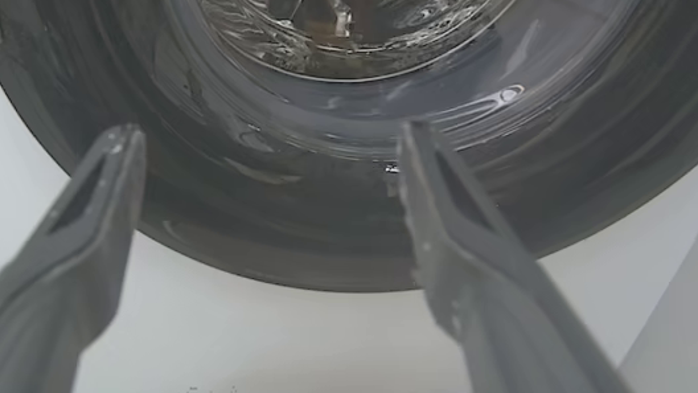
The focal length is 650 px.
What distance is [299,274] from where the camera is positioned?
47.8 cm

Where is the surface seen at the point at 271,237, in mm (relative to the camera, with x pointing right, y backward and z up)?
(-55, -458, -28)

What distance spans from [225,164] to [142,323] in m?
0.186

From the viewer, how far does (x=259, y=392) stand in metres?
0.625

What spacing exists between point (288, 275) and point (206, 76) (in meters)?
0.159

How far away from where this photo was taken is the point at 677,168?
1.538 ft

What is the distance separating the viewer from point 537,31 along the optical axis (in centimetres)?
45.6

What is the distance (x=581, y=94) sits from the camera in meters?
0.448

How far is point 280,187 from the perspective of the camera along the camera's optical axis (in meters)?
0.447

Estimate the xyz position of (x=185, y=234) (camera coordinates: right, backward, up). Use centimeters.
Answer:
(-11.1, -43.8, -2.6)

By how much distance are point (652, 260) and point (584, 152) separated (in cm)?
19.7

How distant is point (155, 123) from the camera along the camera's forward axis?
0.392 metres

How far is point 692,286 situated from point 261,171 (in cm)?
70.2

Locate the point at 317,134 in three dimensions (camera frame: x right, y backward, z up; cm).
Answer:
(-2.2, -45.2, 4.4)

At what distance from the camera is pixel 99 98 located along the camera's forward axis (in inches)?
14.53

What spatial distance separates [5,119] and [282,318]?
0.915 ft

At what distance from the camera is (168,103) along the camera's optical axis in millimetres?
394

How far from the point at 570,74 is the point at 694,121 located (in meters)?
0.087
